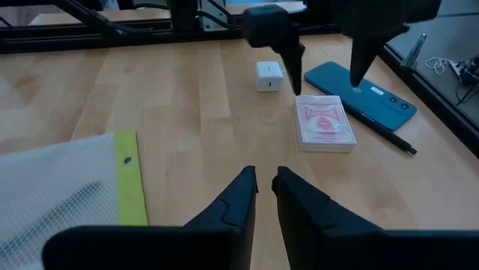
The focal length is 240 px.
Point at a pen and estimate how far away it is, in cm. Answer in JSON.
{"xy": [375, 126], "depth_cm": 33.4}
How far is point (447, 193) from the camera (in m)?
0.27
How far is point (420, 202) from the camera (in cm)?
26.7
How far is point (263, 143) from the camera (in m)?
0.32
